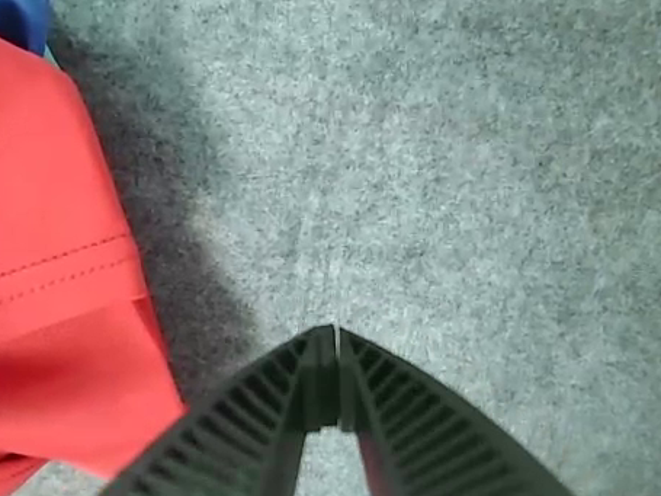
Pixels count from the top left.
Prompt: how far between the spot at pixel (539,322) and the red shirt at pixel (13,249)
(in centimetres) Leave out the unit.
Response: 16.9

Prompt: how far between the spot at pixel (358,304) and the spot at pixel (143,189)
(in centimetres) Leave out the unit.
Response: 8.4

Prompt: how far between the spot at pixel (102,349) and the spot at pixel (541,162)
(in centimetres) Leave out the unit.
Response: 15.1

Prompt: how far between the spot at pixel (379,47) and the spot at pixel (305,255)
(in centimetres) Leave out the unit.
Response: 7.5

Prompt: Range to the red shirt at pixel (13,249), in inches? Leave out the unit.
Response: 6.7

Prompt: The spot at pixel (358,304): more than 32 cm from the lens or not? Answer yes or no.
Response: No

